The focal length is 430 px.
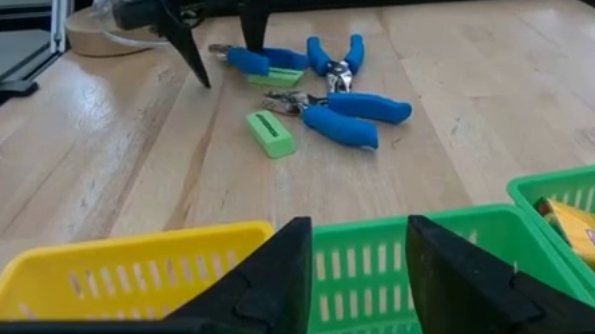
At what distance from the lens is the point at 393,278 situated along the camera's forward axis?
194mm

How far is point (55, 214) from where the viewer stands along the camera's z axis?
301 mm

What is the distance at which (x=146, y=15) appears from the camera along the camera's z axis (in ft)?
1.258

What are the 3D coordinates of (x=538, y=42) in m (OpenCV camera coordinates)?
(0.280, -0.145, 0.487)

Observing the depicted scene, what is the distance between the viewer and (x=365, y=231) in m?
0.184

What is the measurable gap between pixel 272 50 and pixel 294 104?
4.17 inches

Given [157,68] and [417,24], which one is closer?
[157,68]

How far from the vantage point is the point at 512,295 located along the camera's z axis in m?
0.064

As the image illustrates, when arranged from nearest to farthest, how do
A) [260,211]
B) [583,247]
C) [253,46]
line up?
[583,247]
[260,211]
[253,46]

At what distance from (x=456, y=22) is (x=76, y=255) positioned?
53.4 centimetres

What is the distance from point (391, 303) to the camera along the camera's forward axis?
20.1 centimetres

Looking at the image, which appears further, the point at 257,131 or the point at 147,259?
the point at 257,131

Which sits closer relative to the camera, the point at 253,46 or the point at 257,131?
the point at 257,131

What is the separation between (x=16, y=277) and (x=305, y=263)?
15.6 cm

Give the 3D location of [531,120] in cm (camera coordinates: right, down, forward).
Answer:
(19.6, -3.9, 35.2)

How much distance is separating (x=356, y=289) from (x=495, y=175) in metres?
0.160

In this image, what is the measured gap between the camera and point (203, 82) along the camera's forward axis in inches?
17.51

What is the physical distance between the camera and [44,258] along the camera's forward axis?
189mm

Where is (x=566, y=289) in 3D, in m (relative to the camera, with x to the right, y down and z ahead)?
(0.100, 0.045, 0.156)

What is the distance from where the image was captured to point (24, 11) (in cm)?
67.7

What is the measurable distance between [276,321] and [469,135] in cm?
31.8

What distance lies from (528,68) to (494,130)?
13.9 centimetres

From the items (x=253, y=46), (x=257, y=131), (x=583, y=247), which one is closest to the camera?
(x=583, y=247)
